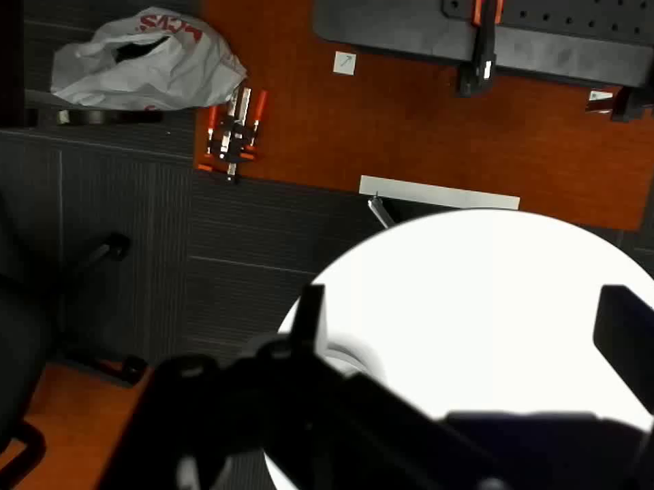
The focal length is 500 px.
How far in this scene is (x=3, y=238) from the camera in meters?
1.46

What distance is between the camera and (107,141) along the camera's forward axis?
1373mm

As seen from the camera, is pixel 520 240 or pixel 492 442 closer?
pixel 492 442

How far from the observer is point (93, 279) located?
1477mm

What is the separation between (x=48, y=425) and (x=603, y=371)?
1599 mm

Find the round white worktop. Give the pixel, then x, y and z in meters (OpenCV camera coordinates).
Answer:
(484, 299), at (0.206, 0.072, 0.638)

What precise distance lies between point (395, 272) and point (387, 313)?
5.7 cm

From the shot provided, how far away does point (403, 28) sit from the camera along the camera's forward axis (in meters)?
0.57

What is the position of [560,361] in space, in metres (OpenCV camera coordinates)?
(0.313, 0.157, 0.648)

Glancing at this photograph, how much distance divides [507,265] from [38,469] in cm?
166.9

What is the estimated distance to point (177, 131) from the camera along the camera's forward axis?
4.433ft

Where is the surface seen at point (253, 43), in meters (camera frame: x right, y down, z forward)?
(-0.185, -0.511, 1.288)

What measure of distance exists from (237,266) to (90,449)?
0.77 m

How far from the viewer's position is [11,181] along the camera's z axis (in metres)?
1.42

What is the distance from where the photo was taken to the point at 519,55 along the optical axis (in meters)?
0.57

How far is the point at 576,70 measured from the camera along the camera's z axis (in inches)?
22.33

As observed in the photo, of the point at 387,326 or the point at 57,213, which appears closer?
the point at 387,326

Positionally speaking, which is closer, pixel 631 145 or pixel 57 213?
pixel 631 145
